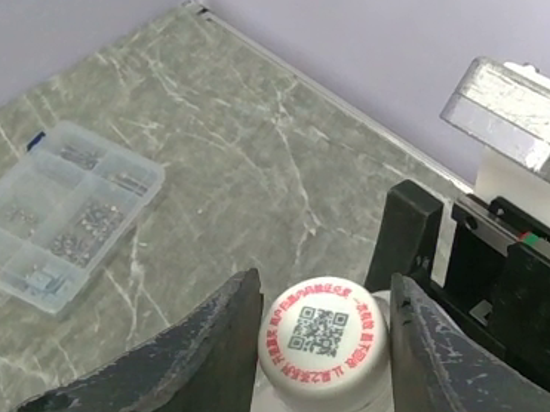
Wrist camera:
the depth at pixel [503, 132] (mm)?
about 187 mm

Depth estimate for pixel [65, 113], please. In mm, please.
about 822 mm

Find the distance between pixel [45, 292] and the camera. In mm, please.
about 649 mm

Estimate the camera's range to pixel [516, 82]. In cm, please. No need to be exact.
about 19 cm

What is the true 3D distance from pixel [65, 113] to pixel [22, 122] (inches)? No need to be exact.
about 2 in

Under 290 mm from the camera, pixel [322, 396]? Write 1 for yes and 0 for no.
1

